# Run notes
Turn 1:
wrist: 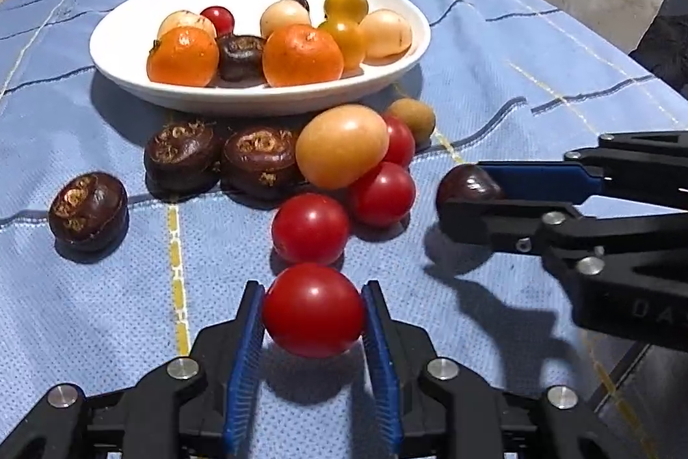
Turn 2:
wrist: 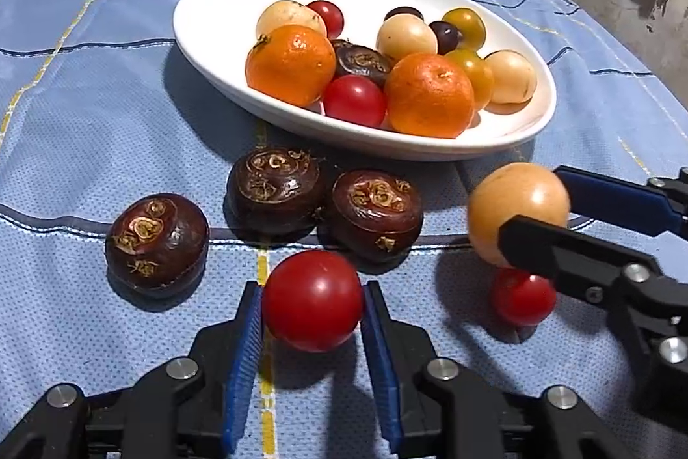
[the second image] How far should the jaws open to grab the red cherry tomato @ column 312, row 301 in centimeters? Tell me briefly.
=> Something like 2.9 centimetres.
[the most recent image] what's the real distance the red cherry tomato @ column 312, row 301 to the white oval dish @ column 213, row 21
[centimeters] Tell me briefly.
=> 21.4 centimetres or so.
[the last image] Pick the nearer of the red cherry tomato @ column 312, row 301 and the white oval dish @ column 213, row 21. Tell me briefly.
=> Going with the red cherry tomato.
